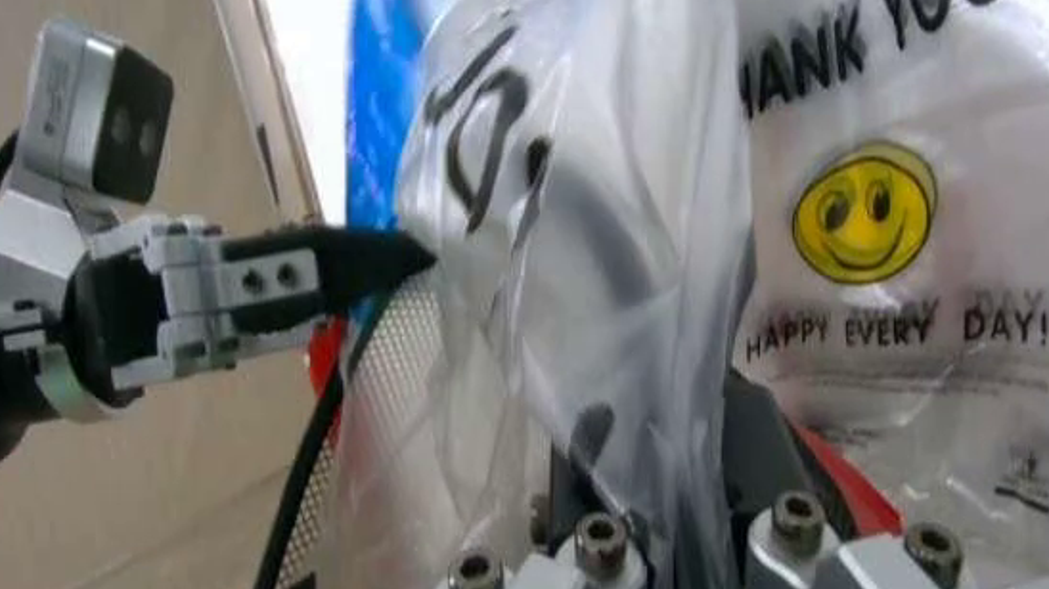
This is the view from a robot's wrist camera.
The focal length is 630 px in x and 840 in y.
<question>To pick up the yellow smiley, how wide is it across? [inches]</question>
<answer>Maybe 3.7 in.</answer>
